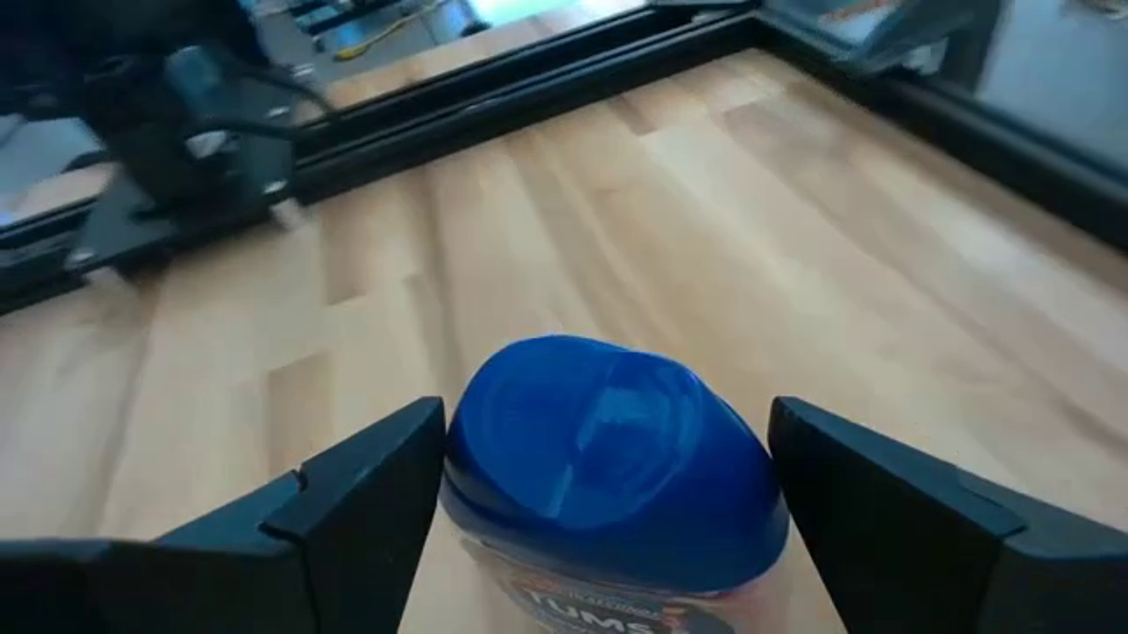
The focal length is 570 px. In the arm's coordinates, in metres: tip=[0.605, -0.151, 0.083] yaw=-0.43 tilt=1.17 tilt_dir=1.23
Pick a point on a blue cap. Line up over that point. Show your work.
Blue cap: at (608, 481)
Where the gripper would land: (615, 417)
Error right in the picture ~ -0.001 m
Error up in the picture ~ -0.018 m
Picture right, in the arm's axes = (cos(yaw), sin(yaw)) = (cos(-0.43), sin(-0.43)) = (0.909, -0.417)
Picture up, in the arm's axes = (-sin(yaw), cos(yaw)) = (0.417, 0.909)
Move = error right * picture right + error up * picture up = -0.001 * (0.909, -0.417) + (-0.018) * (0.417, 0.909) = (-0.008, -0.016) m
New position = tip + move = (0.605, -0.151) + (-0.008, -0.016) = (0.597, -0.167) m
Length of the move = sqrt((-0.008)**2 + (-0.016)**2) = 0.018 m
Lined up before moving (within 0.02 m)? 0.018 < 0.02, so yes
